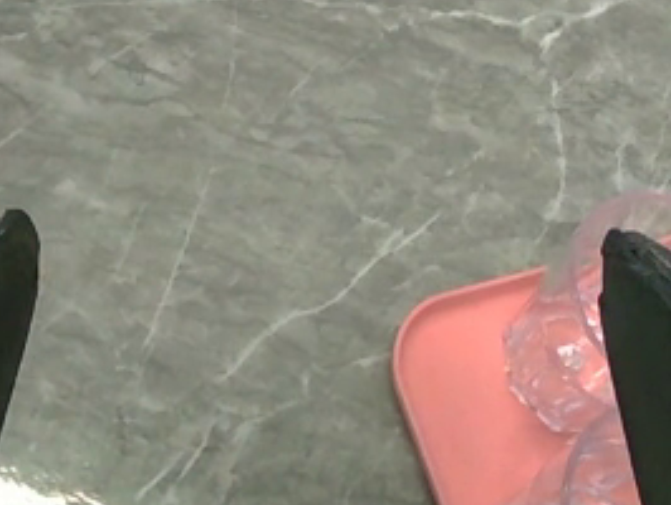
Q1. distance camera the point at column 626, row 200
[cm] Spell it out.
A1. Forty-nine centimetres.

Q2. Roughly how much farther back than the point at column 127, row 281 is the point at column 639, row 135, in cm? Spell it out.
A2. Ten centimetres.

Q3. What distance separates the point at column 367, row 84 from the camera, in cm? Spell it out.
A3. Forty-nine centimetres.

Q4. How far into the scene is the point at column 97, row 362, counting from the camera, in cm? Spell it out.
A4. Forty-one centimetres.

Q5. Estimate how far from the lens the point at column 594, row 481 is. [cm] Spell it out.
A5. Forty-three centimetres.

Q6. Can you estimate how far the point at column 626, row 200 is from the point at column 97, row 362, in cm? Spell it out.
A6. Twenty-six centimetres.

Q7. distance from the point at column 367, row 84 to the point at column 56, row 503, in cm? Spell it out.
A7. Twenty-four centimetres.

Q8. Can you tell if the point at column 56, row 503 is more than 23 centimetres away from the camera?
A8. Yep.

